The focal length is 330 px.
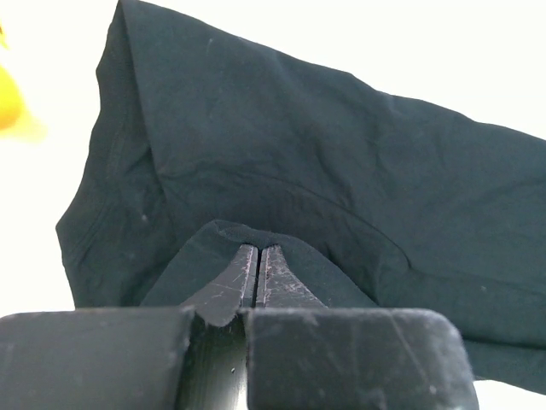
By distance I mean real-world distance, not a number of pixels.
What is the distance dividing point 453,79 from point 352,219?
0.157 meters

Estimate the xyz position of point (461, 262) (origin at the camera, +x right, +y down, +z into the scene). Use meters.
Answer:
(0.178, 0.050, 0.315)

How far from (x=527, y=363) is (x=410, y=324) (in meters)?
0.422

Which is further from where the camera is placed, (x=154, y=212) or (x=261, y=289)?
(x=154, y=212)

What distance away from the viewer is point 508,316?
33.4cm

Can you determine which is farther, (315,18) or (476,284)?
(476,284)

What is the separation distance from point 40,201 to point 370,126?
268 mm

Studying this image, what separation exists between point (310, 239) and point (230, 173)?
87 millimetres

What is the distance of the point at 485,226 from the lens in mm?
316

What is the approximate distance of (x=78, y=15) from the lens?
240 millimetres

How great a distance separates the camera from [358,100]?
0.278 meters

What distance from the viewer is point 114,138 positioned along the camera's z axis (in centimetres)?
25.2

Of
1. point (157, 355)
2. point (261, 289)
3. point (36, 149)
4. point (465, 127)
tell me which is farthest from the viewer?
point (465, 127)

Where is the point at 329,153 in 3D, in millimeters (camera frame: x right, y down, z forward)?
(45, -47, 278)

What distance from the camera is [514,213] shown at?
321mm

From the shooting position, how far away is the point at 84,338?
3.2 centimetres

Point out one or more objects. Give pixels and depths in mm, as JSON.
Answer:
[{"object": "t-shirt", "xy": [299, 145], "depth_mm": 275}]

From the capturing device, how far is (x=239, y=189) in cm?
27.2
